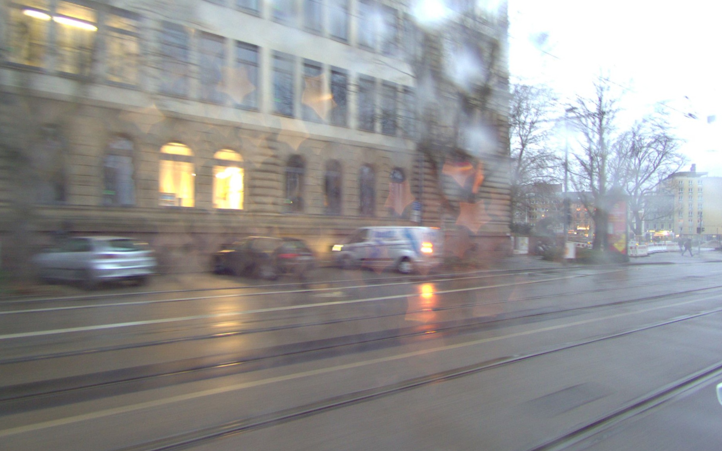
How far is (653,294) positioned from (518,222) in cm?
2683

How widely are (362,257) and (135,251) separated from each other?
8.76 meters

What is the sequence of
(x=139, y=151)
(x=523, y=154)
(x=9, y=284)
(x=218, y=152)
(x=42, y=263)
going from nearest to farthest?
(x=9, y=284)
(x=42, y=263)
(x=139, y=151)
(x=218, y=152)
(x=523, y=154)

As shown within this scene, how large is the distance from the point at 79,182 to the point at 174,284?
7.66 meters

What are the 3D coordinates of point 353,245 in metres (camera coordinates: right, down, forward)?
(-0.34, 0.87, 17.16)

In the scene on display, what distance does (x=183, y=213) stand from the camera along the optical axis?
56.2 feet

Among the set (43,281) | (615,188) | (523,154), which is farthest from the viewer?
(523,154)

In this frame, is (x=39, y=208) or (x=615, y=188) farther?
(x=615, y=188)

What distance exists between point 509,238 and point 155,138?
2721 centimetres

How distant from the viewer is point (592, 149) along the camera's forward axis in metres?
25.2

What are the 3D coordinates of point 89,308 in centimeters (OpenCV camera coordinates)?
(-729, 214, 1033)

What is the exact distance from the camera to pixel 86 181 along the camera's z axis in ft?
50.2

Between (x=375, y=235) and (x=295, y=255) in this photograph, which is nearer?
(x=295, y=255)

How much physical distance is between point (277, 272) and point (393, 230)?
5030mm

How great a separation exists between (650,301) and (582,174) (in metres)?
19.7

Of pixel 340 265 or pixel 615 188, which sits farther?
pixel 615 188

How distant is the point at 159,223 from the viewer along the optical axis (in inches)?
644

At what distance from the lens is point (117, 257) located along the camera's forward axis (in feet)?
35.1

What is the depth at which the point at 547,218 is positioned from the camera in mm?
37957

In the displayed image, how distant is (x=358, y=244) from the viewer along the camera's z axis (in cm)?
1702

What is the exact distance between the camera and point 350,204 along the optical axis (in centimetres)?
2174

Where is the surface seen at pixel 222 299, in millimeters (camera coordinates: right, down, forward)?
(-3142, 1617, 8723)

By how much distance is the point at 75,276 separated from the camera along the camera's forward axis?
10.7 m
